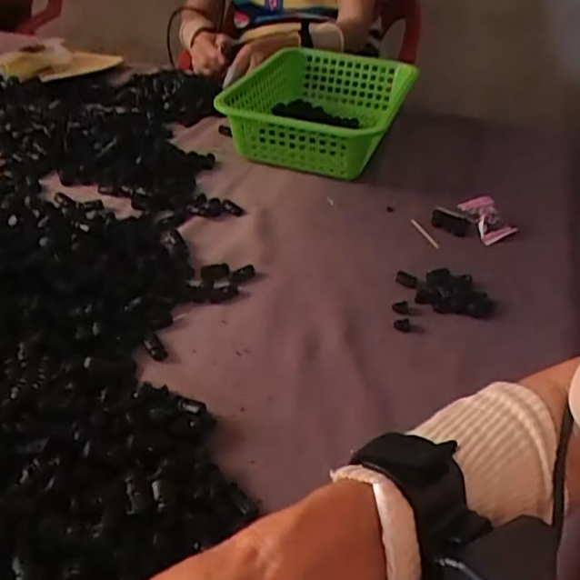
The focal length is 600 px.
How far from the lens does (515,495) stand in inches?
11.07

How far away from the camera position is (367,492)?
24.1 cm

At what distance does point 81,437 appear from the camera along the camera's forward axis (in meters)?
0.370

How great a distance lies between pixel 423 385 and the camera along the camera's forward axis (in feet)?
1.676

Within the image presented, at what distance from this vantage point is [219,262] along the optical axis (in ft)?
2.023

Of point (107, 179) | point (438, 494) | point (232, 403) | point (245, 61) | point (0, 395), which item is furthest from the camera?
point (245, 61)

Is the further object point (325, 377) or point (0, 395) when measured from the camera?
point (325, 377)

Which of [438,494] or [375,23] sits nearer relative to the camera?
[438,494]

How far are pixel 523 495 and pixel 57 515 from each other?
0.239 m

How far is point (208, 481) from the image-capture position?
0.389 meters

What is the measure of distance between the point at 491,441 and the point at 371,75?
2.580 ft

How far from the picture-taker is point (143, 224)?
24.84 inches

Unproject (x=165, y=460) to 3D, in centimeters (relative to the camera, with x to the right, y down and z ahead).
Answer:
(-7.9, 10.9, 38.3)

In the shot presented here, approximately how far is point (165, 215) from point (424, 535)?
0.495 meters

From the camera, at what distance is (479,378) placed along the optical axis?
52.1 cm

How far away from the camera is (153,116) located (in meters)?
0.870

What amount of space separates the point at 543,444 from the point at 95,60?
39.08 inches

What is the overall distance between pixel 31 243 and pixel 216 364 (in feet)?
0.638

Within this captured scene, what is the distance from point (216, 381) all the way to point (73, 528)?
0.585 ft

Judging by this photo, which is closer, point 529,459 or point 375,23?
point 529,459

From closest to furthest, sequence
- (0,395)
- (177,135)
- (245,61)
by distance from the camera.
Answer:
1. (0,395)
2. (177,135)
3. (245,61)

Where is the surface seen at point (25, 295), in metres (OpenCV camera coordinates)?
(-0.211, 0.005, 0.480)

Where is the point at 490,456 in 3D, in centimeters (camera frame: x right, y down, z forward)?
(9.4, 7.8, 28.2)
